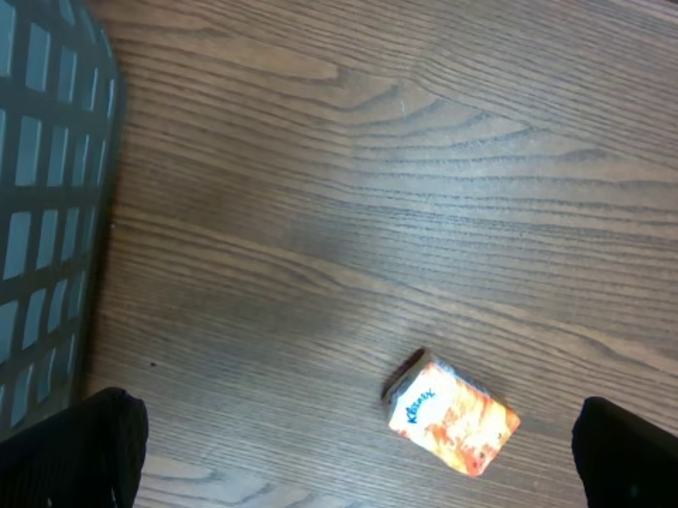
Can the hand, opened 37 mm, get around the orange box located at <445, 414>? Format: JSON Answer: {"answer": false}
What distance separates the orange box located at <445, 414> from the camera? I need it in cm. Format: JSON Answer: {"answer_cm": 29}
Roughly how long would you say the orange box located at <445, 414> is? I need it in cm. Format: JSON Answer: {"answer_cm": 8}
